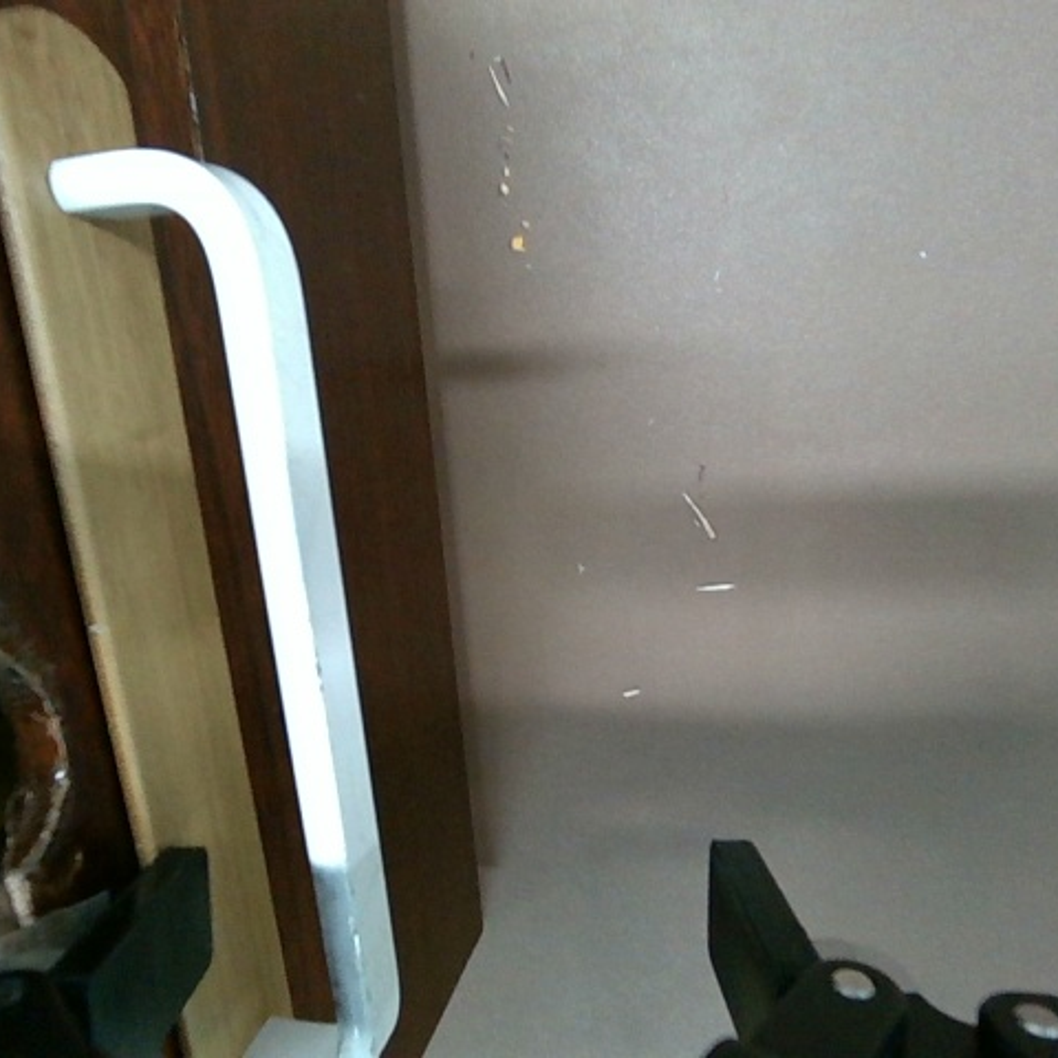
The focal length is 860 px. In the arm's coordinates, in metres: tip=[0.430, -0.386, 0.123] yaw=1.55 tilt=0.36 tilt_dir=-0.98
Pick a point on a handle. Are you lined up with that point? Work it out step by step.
Handle: at (298, 571)
Spot straight below the gripper: (596, 614)
Gap right in the picture ≈ -0.014 m
Gap up in the picture ≈ 0.066 m
Picture right, in the arm's axes = (cos(yaw), sin(yaw)) = (cos(1.55), sin(1.55)) = (0.021, 1.000)
Picture up, in the arm's axes = (-sin(yaw), cos(yaw)) = (-1.000, 0.021)
Move = gap right × picture right + gap up × picture up = -0.014 × (0.021, 1.000) + 0.066 × (-1.000, 0.021) = (-0.066, -0.013) m
Target = tip + move = (0.430, -0.386) + (-0.066, -0.013) = (0.364, -0.399) m
Distance to move = √((-0.066)² + (-0.013)²) = 0.067 m
Lined up (within 0.02 m)? 0.067 ≥ 0.02, so no
